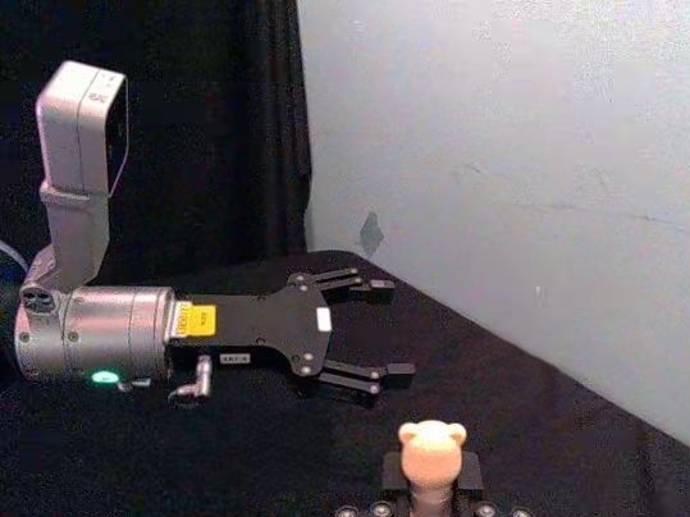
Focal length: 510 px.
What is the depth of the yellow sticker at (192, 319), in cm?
30.1
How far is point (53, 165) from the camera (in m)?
0.20
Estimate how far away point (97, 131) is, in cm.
19.3
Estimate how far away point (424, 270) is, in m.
0.69
